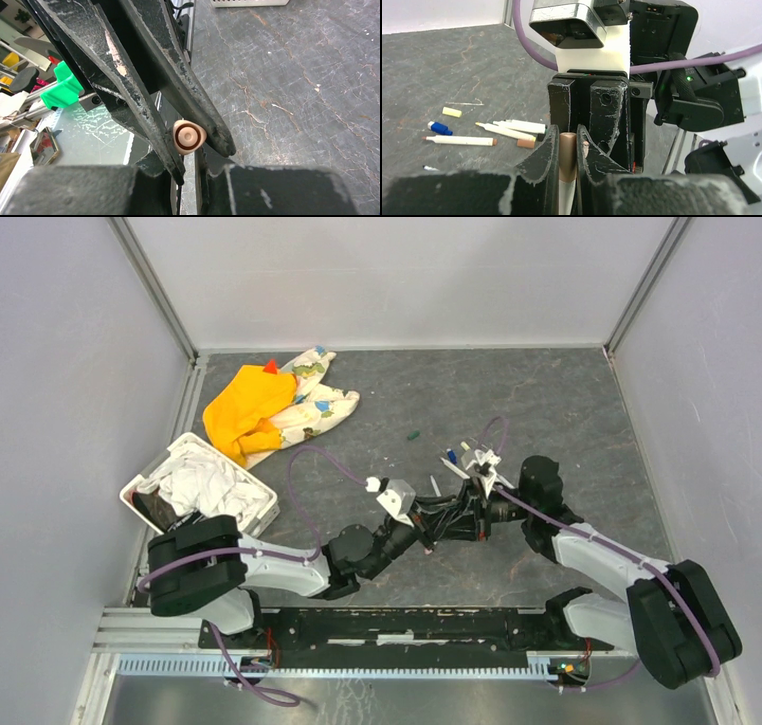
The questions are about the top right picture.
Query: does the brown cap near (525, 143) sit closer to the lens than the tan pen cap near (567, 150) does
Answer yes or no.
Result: No
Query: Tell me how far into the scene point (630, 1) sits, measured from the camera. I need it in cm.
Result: 17.6cm
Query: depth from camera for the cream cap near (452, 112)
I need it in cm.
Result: 37.3cm
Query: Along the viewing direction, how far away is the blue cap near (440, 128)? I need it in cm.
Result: 33.5cm
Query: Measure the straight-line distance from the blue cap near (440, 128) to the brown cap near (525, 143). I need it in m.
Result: 0.137m
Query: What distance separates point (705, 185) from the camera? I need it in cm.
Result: 3.3cm
